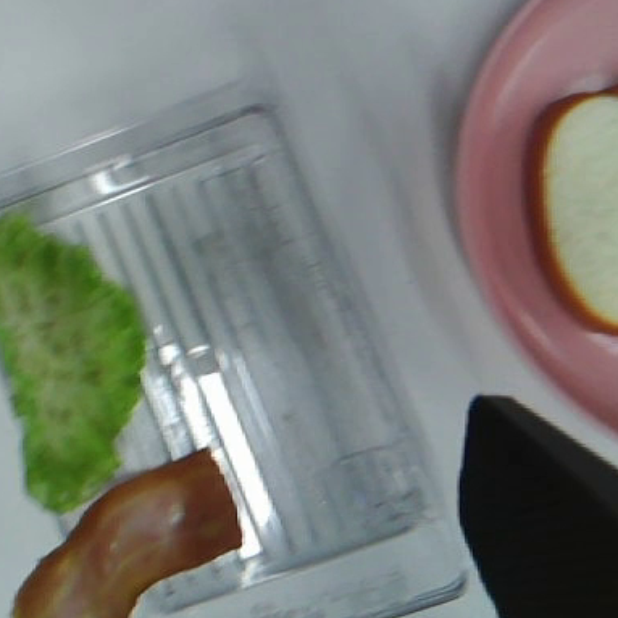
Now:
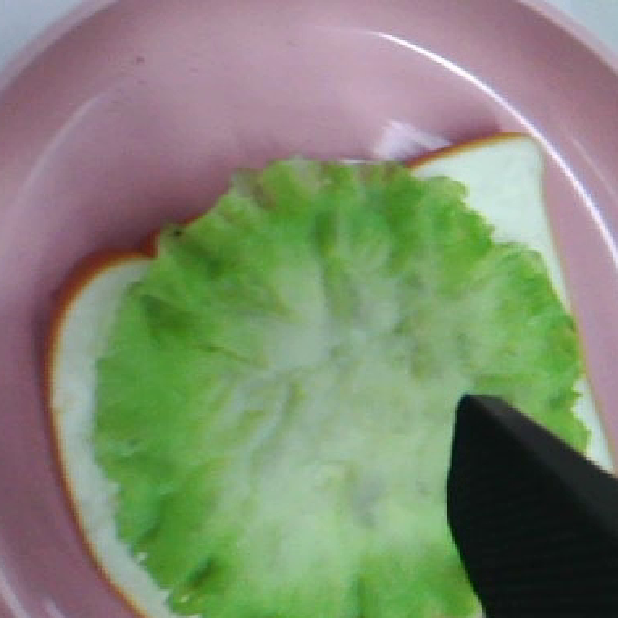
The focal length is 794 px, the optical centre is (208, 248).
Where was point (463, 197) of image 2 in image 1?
out of view
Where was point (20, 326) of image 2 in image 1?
[517, 133]
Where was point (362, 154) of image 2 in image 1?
out of view
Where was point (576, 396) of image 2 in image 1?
out of view
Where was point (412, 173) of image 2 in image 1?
out of view
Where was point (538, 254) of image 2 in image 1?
out of view
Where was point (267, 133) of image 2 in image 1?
out of view
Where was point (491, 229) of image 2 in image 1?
out of view
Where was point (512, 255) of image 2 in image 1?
out of view
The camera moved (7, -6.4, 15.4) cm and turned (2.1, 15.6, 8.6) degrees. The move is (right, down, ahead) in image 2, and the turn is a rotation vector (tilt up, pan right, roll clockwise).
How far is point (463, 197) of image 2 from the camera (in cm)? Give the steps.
In image 1: out of view, so can't triangulate
Depth ≈ 18.9 cm
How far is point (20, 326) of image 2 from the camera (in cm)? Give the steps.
In image 1: (517, 133)
Lens distortion: small
Without the rotation = (517, 133) rotated by (-2.1, -15.6, -8.6) degrees = (270, 142)
Parallax in x = 270 − 20 = 250 px
Pixels from centre = 270 − 208 = 62 px
Depth = (focal length × move right − pixels from centre × move ahead) / parallax = (794 × 7 − 62 × 15.4) / 250 = (5558 − 954.8) / 250 = 4603.2 / 250 = 18.4 cm
